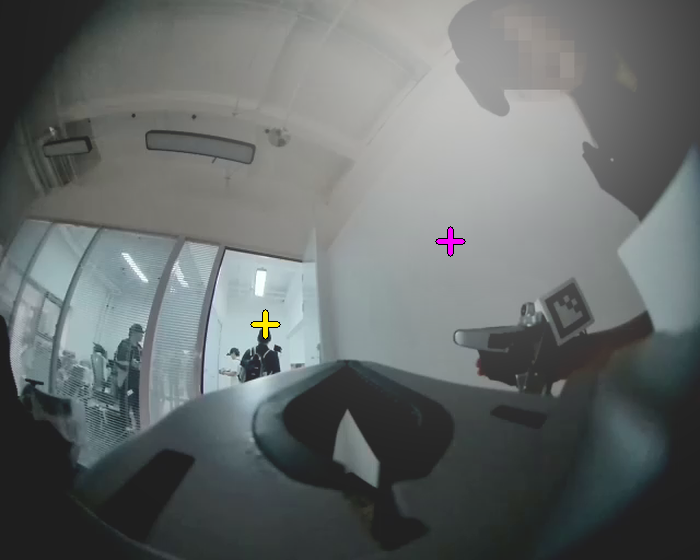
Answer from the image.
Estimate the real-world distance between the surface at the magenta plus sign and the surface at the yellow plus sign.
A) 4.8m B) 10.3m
A)
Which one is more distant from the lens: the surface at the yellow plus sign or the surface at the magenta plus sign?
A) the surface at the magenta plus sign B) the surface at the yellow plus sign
B)
